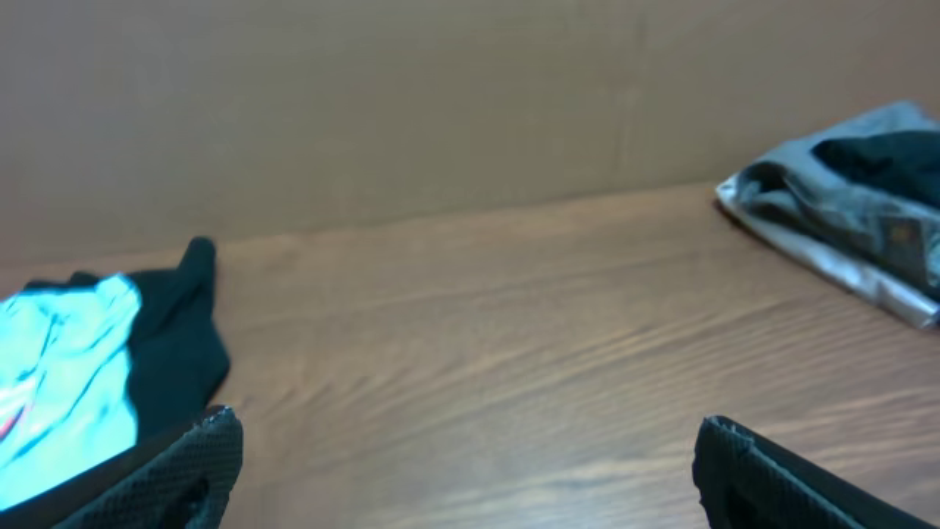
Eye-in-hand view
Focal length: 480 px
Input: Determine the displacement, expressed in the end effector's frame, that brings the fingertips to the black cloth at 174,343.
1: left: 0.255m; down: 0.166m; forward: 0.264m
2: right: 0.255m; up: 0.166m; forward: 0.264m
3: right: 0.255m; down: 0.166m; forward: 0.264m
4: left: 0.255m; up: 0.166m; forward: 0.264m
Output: 1
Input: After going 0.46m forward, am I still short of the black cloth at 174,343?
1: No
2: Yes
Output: 1
